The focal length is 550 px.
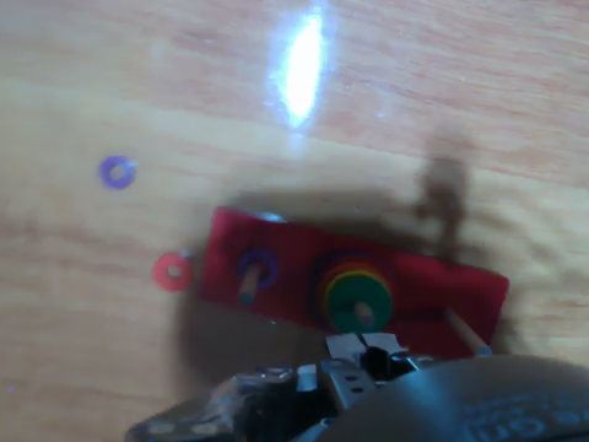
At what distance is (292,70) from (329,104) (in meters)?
0.033

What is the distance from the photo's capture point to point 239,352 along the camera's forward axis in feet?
1.279

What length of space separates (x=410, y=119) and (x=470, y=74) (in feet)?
0.153

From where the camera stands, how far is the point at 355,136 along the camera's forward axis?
14.62 inches

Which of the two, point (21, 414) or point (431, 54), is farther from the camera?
point (21, 414)

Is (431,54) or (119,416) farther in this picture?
(119,416)

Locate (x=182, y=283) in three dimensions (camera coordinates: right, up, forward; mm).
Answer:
(-79, -43, 385)

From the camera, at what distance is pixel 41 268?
0.385 metres

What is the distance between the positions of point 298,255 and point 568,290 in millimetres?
181

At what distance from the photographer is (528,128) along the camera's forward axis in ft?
1.211

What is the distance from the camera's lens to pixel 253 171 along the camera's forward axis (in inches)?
14.77

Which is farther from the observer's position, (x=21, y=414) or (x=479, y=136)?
(x=21, y=414)

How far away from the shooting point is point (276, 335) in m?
0.388

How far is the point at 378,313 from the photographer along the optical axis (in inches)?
13.42

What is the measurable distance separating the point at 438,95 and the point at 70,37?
246 millimetres

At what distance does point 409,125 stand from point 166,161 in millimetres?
164

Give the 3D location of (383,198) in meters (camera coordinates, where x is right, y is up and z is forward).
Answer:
(0.059, 0.015, 0.376)

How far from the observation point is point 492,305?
14.91 inches

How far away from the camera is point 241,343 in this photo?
389 millimetres

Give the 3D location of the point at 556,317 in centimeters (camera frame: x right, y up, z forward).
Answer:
(17.5, -6.5, 38.4)

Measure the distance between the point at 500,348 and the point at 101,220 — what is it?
287 millimetres
